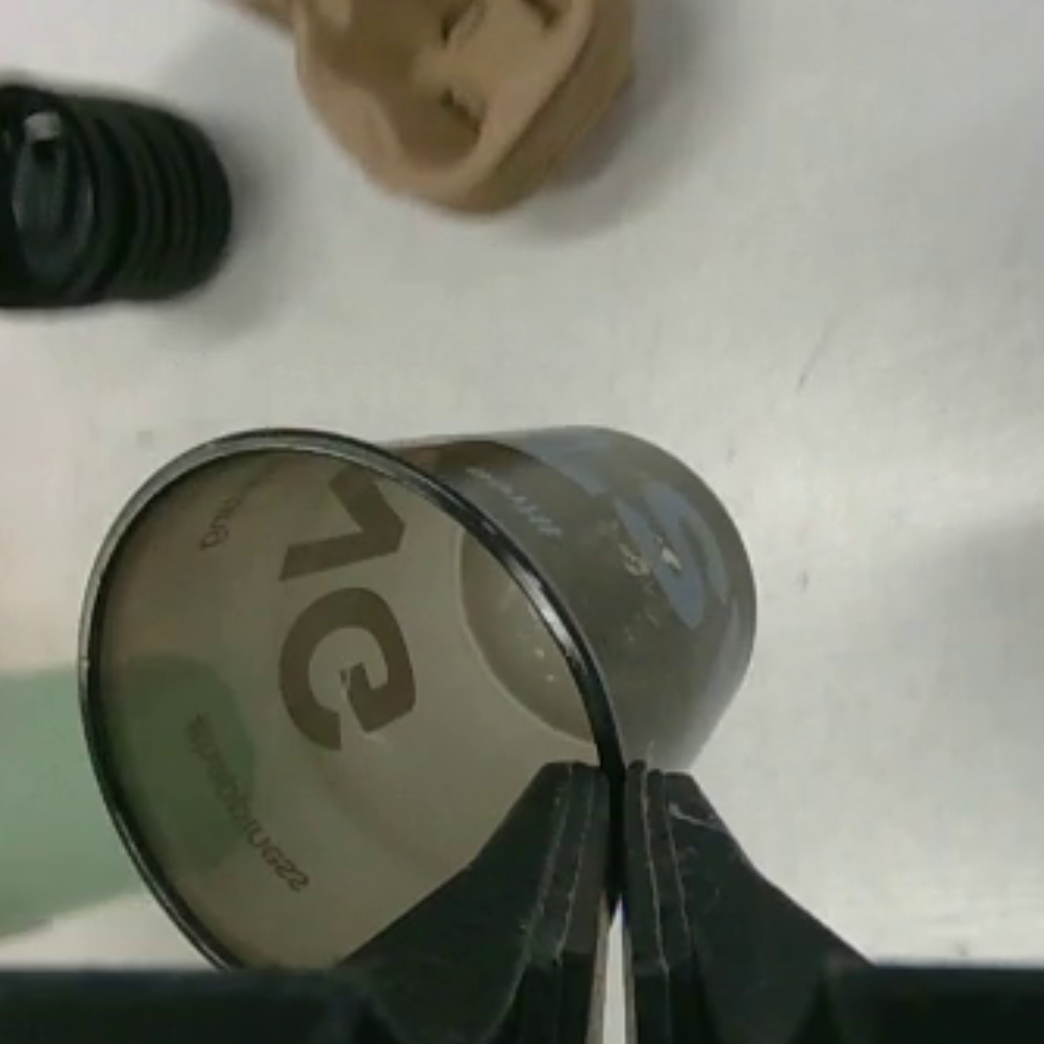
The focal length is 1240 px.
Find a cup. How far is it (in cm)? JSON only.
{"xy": [348, 639], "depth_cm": 21.7}
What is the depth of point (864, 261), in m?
0.411
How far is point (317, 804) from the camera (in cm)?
20.3
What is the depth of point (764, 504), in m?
0.431
